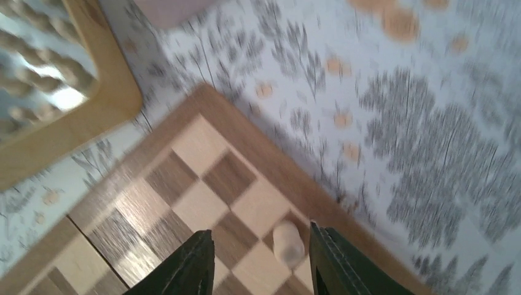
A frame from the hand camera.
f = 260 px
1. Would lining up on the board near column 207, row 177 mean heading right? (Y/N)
N
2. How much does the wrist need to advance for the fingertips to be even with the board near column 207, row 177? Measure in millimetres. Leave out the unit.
91
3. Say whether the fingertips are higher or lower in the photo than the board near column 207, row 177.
lower
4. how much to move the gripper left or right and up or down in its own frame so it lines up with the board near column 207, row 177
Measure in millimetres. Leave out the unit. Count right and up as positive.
(-44, -29)
